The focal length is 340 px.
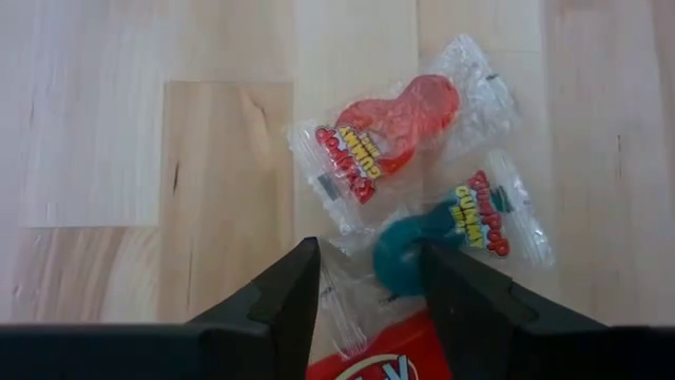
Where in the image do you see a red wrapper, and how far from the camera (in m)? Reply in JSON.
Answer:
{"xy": [375, 358], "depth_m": 0.100}

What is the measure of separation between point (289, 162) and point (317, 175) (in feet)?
0.034

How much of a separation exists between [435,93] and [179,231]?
0.300 feet

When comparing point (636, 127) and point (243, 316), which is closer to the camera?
point (243, 316)

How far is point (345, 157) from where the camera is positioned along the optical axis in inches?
4.00

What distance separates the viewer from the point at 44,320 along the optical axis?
0.102 meters

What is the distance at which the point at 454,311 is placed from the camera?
82mm

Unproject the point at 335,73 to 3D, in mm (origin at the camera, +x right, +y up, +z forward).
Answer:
(-2, 39, 113)

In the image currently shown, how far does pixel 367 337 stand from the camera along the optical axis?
10.1 cm

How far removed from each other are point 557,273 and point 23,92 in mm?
181

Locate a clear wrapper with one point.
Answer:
[406, 259]

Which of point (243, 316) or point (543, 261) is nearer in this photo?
point (243, 316)

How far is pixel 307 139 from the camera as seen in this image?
11.0 centimetres

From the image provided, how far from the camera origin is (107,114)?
4.23 inches

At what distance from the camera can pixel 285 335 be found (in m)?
0.065

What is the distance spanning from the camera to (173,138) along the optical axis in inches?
4.26

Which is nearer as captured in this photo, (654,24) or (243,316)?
(243,316)

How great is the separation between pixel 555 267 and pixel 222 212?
11.0cm

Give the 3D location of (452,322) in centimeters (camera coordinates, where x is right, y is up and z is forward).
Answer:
(2.7, -3.1, 8.2)
